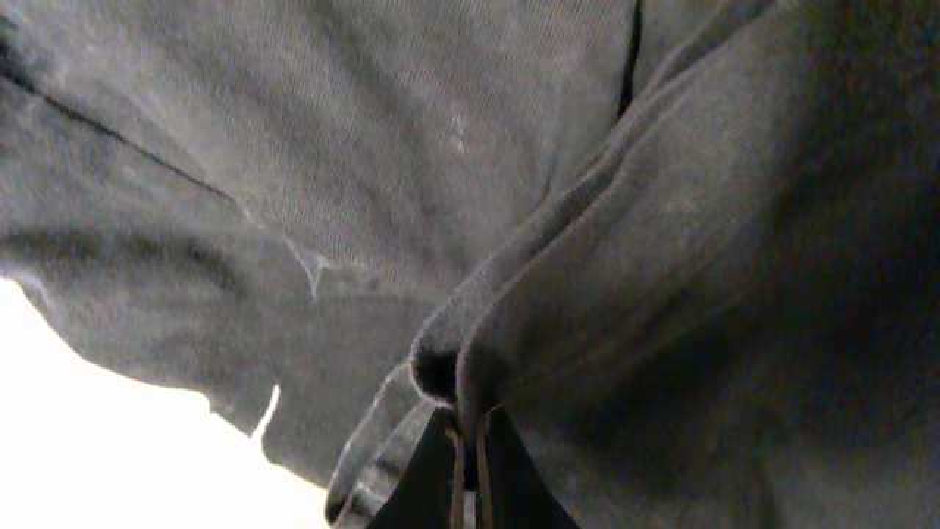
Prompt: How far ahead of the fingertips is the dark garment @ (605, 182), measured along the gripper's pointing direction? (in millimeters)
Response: about 18mm

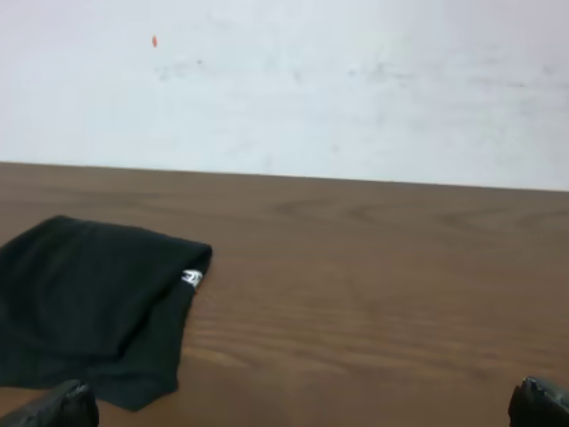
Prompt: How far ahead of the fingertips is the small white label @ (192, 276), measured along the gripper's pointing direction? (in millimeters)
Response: about 266mm

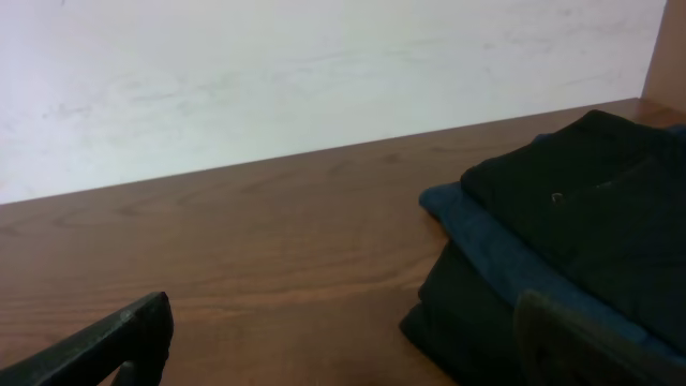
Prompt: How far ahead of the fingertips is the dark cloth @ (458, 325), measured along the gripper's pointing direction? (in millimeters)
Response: about 126mm

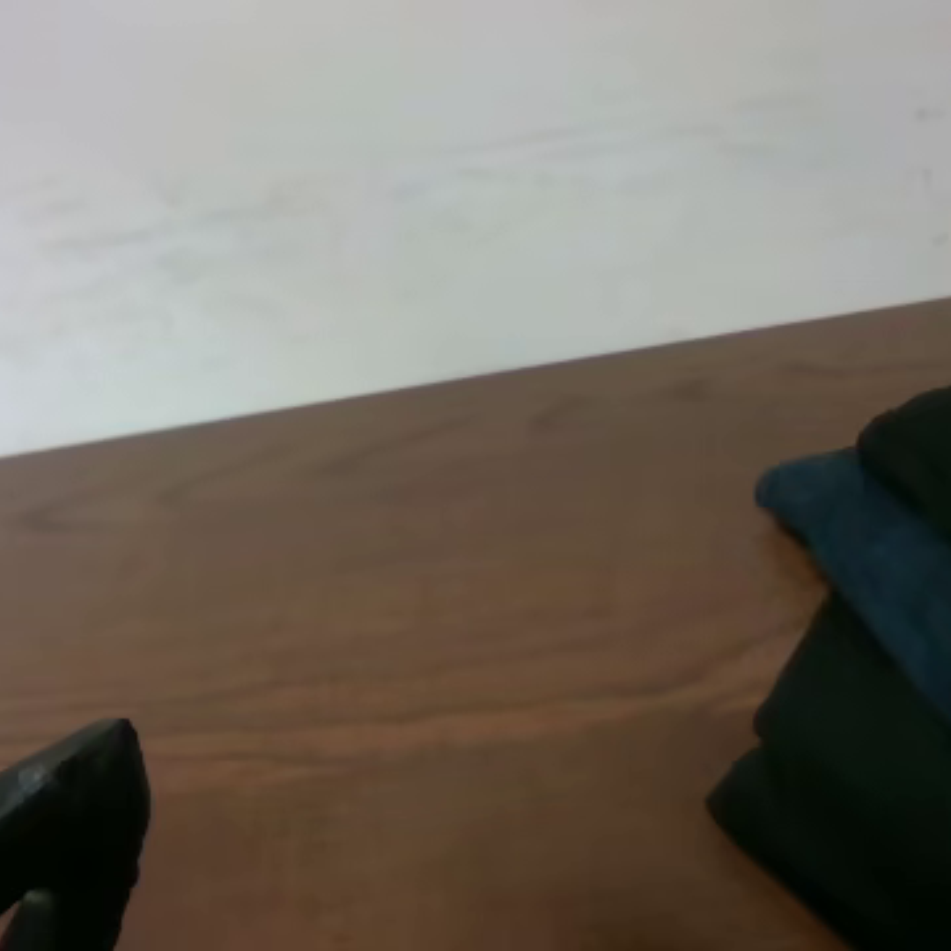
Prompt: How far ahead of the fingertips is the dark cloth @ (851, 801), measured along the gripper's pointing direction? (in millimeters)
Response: about 126mm

